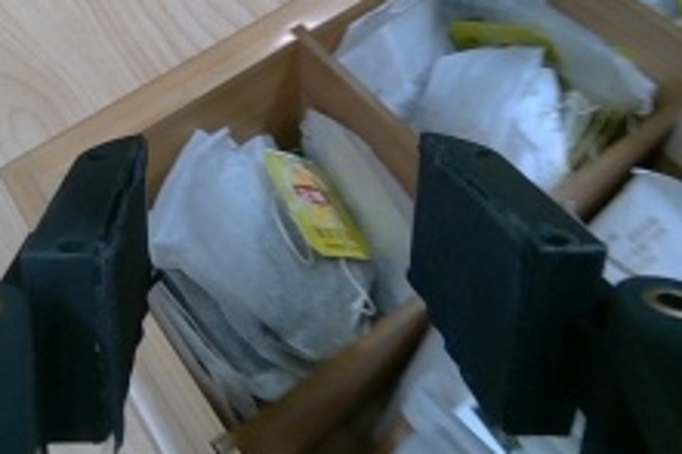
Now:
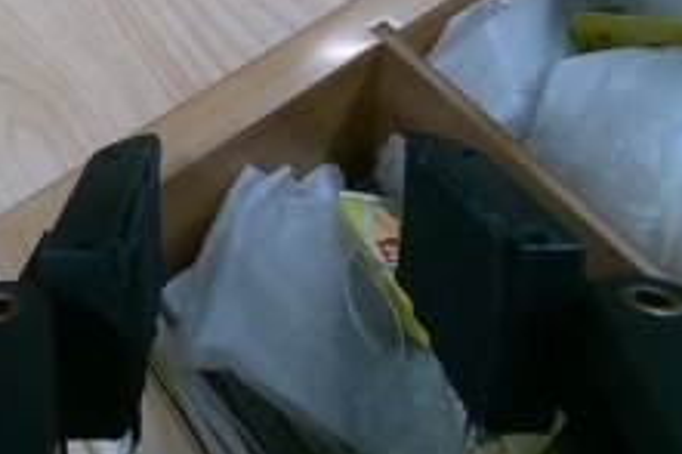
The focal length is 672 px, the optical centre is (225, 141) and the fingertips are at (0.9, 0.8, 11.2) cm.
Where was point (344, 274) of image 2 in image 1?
[267, 208]
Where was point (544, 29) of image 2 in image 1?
[428, 33]
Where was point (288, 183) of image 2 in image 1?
[227, 141]
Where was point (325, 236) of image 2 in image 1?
[254, 180]
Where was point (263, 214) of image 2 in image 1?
[207, 162]
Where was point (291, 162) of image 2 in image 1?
[230, 126]
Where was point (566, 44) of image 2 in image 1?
[446, 45]
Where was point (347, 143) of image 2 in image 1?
[279, 119]
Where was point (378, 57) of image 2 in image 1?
[295, 51]
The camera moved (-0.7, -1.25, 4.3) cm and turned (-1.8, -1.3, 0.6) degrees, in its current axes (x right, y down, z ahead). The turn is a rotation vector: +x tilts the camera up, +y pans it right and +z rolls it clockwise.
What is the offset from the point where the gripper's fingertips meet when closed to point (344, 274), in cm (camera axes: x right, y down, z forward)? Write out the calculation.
In image 1: (267, 208)
Lens distortion: small
Corrected for the turn = (267, 208) rotated by (1.8, 1.3, -0.6) degrees = (283, 186)
Shift in y = 186 - 274 = -88 px
Pixels from centre = 186 - 141 = 45 px
Depth = (focal length * move down - pixels from centre * move ahead) / shift = (672 * (-1.25) - 45 * 4.3) / (-88) = (-840 - 193.5) / (-88) = -1033.5 / (-88) = 11.7 cm
Right of the camera = (x - centre x) * depth / focal length = (344 - 225) * 11.7 / 672 = 2.1 cm
Down from the camera = (y - centre y) * depth / focal length = (274 - 141) * 11.7 / 672 = 2.3 cm
From the fingertips = (right, down, depth) - fingertips = (2.1, 2.3, 11.7) - (0.9, 0.8, 11.2) = (1.2, 1.5, 0.5) cm
Would the fingertips close on that exact spot? maybe
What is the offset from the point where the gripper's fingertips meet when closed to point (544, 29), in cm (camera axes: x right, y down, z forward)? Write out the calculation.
In image 1: (428, 33)
Lens distortion: small
Corrected for the turn = (428, 33) rotated by (1.8, 1.3, -0.6) degrees = (445, 8)
Shift in x = 445 - 544 = -99 px
Pixels from centre = 445 - 225 = 220 px
Depth = (focal length * move right - pixels from centre * move ahead) / shift = (672 * (-0.7) - 220 * 4.3) / (-99) = (-470.4 - 946) / (-99) = -1416.4 / (-99) = 14.3 cm
Right of the camera = (x - centre x) * depth / focal length = (544 - 225) * 14.3 / 672 = 6.8 cm
Down from the camera = (y - centre y) * depth / focal length = (29 - 141) * 14.3 / 672 = -2.4 cm
From the fingertips = (right, down, depth) - fingertips = (6.8, -2.4, 14.3) - (0.9, 0.8, 11.2) = (5.9, -3.2, 3.1) cm
Would the fingertips close on that exact spot? no
